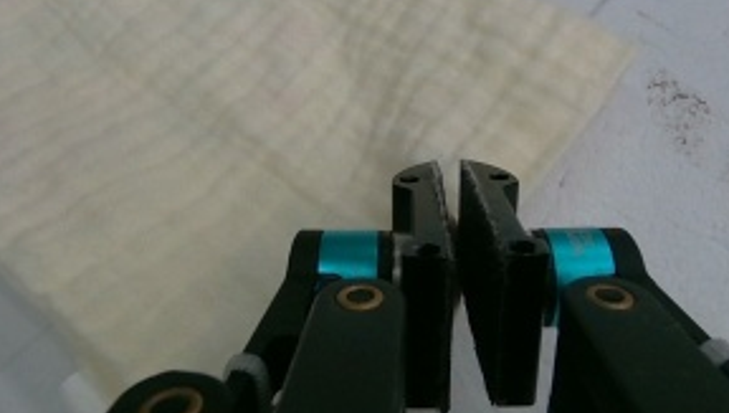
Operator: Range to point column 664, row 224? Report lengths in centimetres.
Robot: 13.0
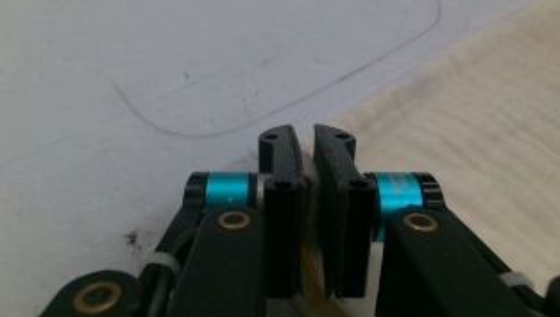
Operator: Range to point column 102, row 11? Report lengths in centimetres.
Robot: 14.5
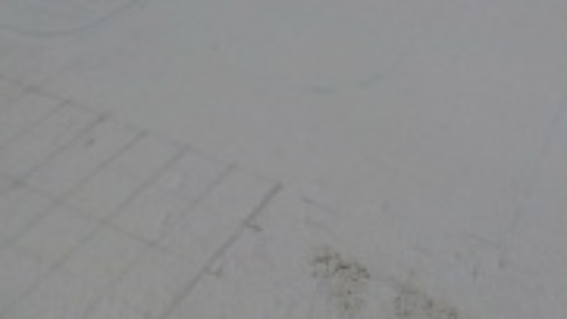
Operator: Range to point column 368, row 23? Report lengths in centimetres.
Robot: 34.2
